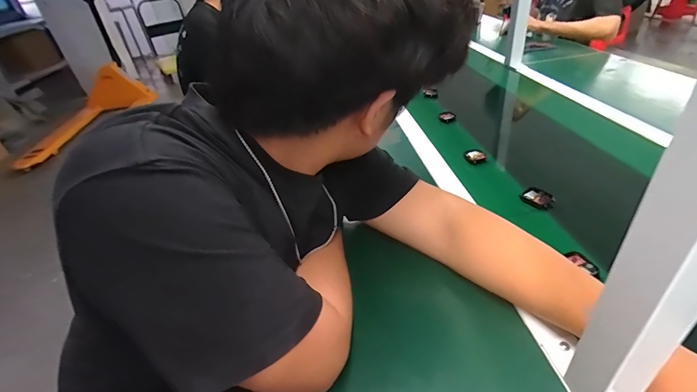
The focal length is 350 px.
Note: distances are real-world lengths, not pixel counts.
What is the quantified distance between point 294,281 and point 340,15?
0.227m

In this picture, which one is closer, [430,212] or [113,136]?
[113,136]

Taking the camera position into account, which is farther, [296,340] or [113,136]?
[296,340]

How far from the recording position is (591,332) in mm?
294

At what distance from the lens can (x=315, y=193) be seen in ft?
1.357

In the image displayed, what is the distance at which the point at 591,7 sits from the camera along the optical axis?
1303 mm

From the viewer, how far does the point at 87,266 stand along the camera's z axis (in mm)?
280

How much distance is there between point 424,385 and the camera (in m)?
0.604

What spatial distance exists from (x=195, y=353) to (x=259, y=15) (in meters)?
0.275

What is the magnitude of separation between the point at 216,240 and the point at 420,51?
0.227 m

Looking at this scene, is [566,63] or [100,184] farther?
[566,63]

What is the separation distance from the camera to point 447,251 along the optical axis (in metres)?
0.474

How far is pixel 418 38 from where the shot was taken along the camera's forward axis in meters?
0.289

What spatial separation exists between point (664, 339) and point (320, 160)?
1.083 ft

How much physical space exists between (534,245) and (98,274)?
447mm

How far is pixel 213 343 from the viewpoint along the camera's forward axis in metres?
0.289

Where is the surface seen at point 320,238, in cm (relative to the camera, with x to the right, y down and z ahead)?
(-3.6, 5.5, 45.5)

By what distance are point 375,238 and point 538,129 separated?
4.853 feet

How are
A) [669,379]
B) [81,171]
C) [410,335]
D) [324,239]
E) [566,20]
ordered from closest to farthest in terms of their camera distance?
[81,171] < [669,379] < [324,239] < [410,335] < [566,20]

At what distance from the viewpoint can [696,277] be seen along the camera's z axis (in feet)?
0.706

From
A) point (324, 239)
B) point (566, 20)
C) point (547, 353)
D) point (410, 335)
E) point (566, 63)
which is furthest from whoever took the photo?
point (566, 20)

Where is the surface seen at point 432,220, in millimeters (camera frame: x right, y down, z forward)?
(113, 33, 476)

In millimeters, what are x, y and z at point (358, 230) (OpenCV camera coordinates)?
(17, 59, 599)
